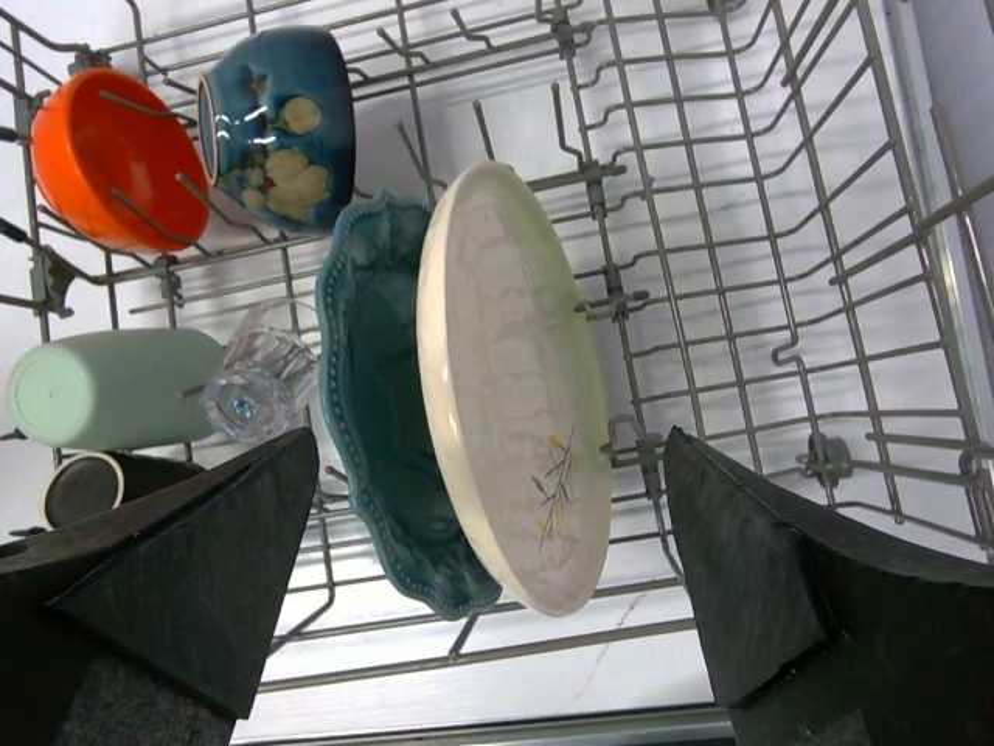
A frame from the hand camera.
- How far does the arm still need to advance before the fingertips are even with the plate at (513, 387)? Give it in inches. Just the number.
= 3.1
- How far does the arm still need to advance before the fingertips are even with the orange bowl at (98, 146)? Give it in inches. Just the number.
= 9.5
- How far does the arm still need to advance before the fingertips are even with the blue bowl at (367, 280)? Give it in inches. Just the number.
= 5.0
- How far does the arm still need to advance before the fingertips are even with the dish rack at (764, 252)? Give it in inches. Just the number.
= 9.6
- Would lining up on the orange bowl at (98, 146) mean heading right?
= no
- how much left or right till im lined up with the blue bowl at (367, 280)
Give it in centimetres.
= left by 6.0
